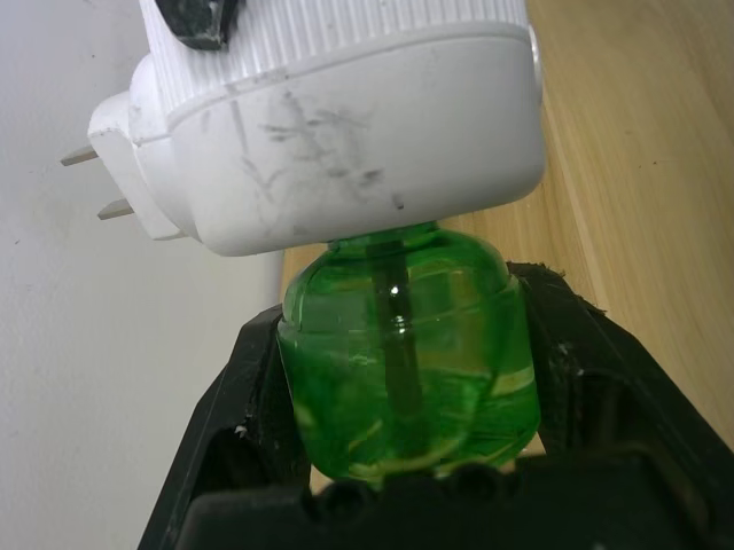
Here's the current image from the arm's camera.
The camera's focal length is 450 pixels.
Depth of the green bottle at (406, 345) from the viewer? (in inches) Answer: 2.6 inches
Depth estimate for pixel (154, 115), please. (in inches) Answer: 2.5 inches
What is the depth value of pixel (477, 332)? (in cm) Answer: 6.9 centimeters
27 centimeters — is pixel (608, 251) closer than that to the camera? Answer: yes
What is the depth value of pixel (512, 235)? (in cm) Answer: 23.3 centimeters
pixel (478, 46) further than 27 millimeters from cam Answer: yes
